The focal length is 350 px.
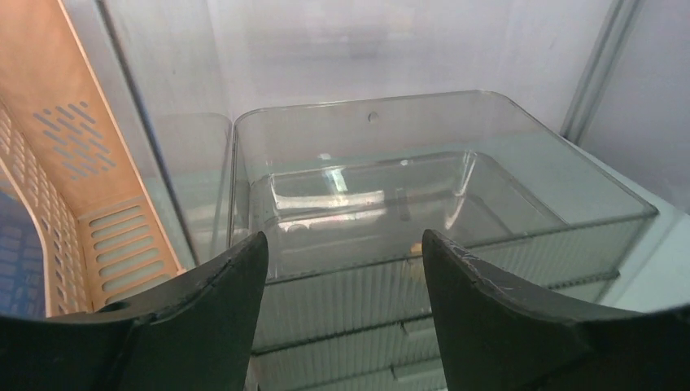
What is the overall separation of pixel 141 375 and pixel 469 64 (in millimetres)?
572

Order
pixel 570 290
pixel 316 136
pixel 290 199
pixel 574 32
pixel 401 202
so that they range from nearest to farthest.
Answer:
pixel 570 290 < pixel 316 136 < pixel 290 199 < pixel 401 202 < pixel 574 32

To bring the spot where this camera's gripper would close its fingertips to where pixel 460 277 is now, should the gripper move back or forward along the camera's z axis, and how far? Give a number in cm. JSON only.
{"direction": "back", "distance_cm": 4.9}

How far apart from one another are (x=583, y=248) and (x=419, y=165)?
0.586ft

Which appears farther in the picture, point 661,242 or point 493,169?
point 661,242

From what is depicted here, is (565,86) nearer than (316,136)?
No

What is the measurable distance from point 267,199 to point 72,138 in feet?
0.788

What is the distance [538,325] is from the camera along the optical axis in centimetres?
6.0

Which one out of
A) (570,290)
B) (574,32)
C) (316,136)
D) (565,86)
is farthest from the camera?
(565,86)

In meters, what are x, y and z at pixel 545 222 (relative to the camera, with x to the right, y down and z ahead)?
(0.161, 0.021, 0.281)

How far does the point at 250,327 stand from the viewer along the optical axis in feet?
0.414

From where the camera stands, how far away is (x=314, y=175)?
1.096ft

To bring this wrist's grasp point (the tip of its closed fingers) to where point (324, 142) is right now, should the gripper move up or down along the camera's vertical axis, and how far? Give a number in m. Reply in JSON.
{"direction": "up", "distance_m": 0.067}

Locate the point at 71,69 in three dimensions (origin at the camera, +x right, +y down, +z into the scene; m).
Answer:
(-0.278, -0.128, 0.349)

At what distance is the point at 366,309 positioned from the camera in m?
0.182

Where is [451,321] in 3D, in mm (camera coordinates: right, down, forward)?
(33, 39, 110)

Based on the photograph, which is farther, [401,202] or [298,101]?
[298,101]

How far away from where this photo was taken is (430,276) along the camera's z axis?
0.137 meters

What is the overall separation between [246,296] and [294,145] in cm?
20.6

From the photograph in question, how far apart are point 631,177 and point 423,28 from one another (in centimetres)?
40.8

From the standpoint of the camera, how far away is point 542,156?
279 millimetres

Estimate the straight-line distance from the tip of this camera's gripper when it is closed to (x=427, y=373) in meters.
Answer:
0.146

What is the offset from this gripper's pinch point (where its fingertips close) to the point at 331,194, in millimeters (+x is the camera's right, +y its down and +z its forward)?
(-14, -20, 200)

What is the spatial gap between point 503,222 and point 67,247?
41.3cm

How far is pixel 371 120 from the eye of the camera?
1.051 ft

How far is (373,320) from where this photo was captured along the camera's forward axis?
0.189 metres

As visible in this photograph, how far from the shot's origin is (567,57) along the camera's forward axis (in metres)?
0.563
